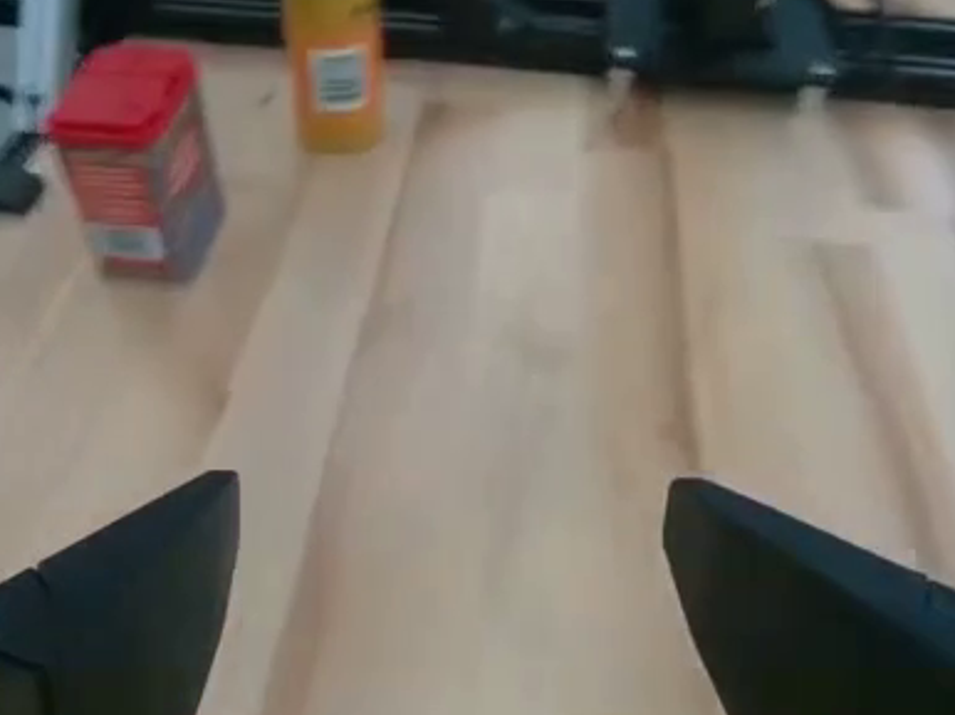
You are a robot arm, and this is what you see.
Suppose the yellow bottle @ (332, 25) gets packed so it sits right over the red lid. In the photo, does the yellow bottle @ (332, 25) move left or right?
left
In the camera image, is it false that the yellow bottle @ (332, 25) isn't on the red lid's left?
no
